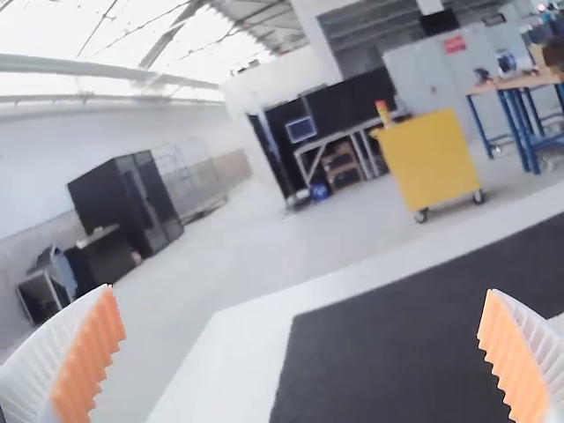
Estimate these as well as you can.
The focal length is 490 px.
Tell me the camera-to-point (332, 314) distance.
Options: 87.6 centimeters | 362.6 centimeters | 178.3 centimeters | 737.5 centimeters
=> 87.6 centimeters
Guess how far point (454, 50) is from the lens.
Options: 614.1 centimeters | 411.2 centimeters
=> 614.1 centimeters
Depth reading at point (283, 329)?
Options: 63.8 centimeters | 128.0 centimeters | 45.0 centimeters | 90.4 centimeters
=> 90.4 centimeters
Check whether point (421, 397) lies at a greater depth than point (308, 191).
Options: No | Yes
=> No
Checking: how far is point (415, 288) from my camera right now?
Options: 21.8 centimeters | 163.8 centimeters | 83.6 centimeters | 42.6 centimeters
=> 83.6 centimeters
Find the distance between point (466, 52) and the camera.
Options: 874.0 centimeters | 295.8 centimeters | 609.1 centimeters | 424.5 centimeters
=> 609.1 centimeters
